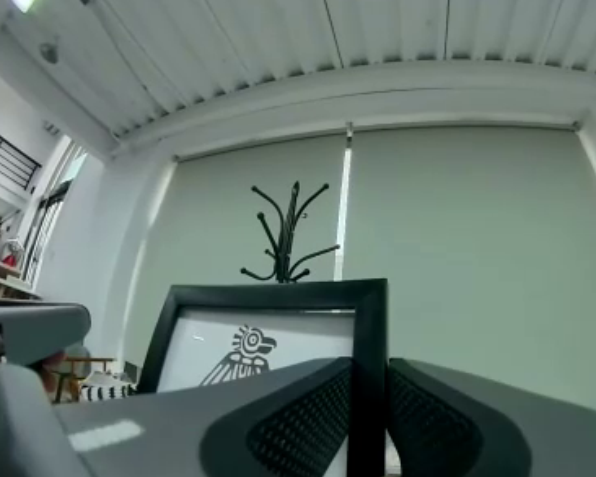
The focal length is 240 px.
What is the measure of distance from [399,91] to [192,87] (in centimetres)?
168.6

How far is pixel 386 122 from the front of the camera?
1.503 metres

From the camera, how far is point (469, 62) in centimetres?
114.1

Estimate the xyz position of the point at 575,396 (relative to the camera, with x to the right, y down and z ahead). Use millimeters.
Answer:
(1247, 793, 548)

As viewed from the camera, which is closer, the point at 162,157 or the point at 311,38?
the point at 311,38

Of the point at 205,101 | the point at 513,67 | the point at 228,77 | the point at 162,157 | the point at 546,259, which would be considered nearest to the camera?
the point at 546,259

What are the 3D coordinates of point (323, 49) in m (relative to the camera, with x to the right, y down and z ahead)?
(0.098, -1.273, 1.433)

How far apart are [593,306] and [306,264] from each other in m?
1.616

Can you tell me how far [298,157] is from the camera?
174.6 cm

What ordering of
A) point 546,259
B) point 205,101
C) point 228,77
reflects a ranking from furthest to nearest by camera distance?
point 205,101 > point 228,77 > point 546,259

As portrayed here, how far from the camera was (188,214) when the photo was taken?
2.014 metres

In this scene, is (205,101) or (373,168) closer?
(373,168)

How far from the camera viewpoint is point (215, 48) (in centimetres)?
156.2

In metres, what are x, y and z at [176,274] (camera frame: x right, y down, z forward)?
(-0.903, 0.256, 1.822)

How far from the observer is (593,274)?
67.5 cm

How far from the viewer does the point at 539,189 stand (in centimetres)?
95.5

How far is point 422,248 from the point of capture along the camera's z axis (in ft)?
3.801

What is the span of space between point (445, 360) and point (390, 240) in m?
0.683

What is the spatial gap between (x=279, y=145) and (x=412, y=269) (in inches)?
53.42

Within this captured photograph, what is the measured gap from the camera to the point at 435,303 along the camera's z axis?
1034 millimetres

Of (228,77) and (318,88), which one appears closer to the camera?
(318,88)

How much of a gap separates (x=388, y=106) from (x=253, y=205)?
1142 mm

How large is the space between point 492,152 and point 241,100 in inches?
73.71
